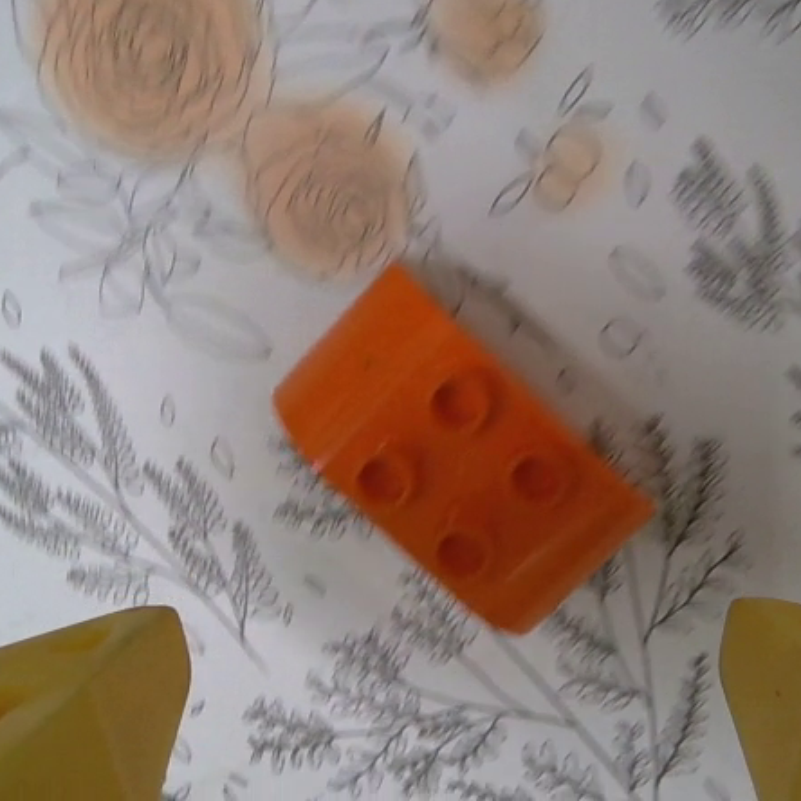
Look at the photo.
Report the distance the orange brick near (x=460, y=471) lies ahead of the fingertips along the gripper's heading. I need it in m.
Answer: Around 0.022 metres forward.
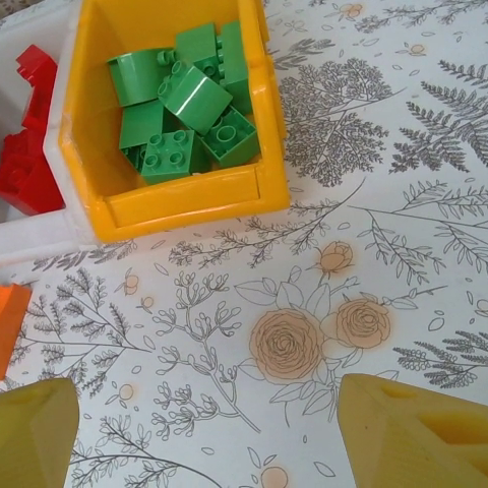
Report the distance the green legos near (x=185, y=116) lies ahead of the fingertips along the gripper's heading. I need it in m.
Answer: Around 0.199 metres forward.
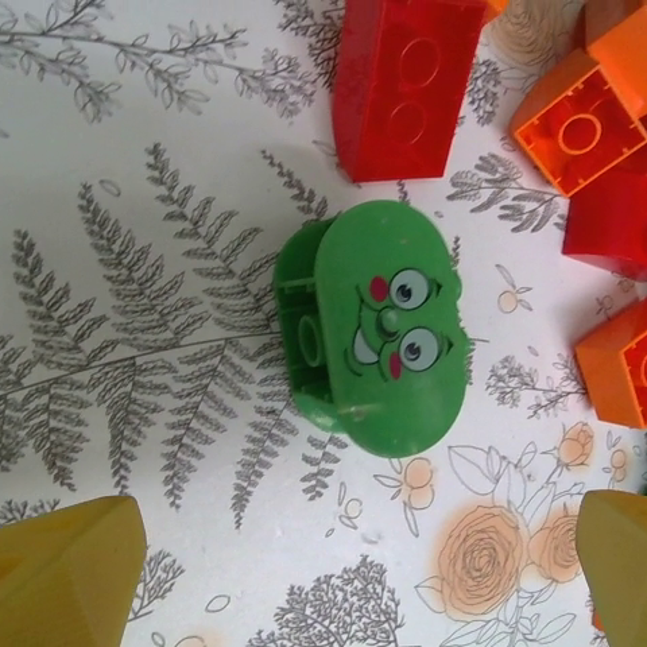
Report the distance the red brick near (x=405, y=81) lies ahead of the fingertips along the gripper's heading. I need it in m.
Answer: Around 0.084 metres forward.
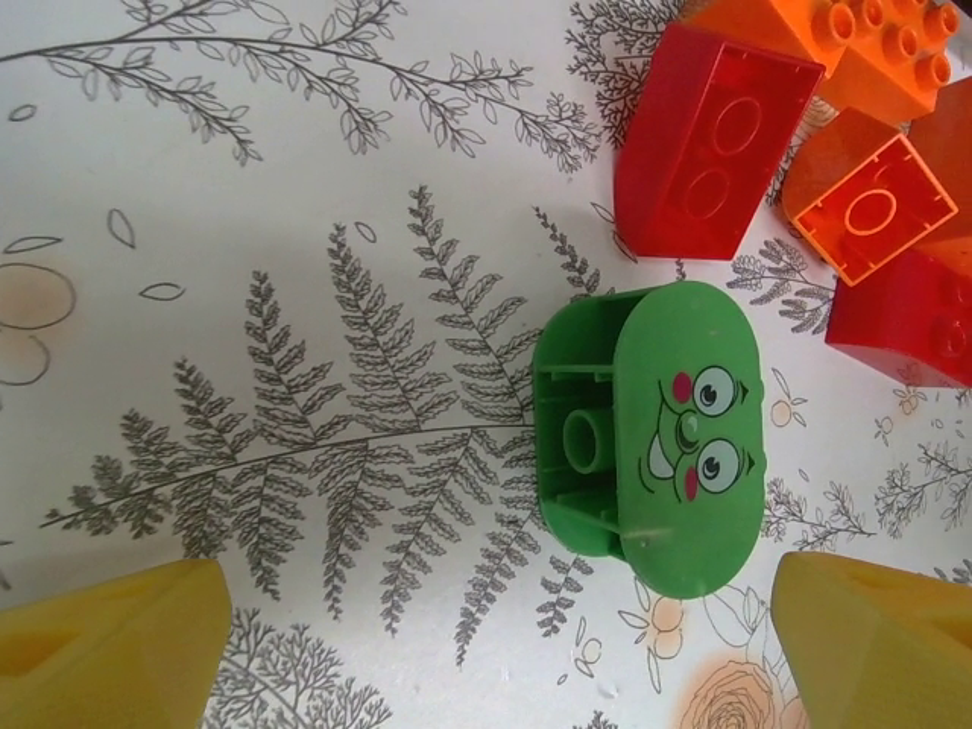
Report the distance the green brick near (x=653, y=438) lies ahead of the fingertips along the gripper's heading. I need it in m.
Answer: Around 0.026 metres forward.
